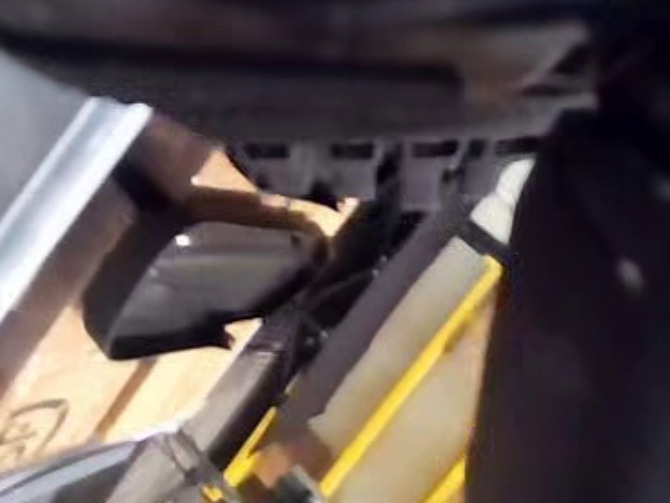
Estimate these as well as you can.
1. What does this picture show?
A blurry close-up of dark plastic-looking parts above a light wood-coloured surface, with yellow strips and a pale material on the right side.
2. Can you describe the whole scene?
Dark, out-of-focus parts fill the top and right of the view, and a glossy black piece sits left of the middle. Behind them is a tan, wood-like surface with a silvery strip along its left side. Yellow strips run diagonally across a pale material toward the bottom.
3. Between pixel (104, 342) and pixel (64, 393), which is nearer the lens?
pixel (104, 342)
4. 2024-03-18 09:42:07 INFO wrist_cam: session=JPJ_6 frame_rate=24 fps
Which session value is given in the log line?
JPJ_6
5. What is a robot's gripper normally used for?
Grasping and holding objects
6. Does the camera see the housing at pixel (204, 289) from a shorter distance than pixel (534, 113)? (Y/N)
N
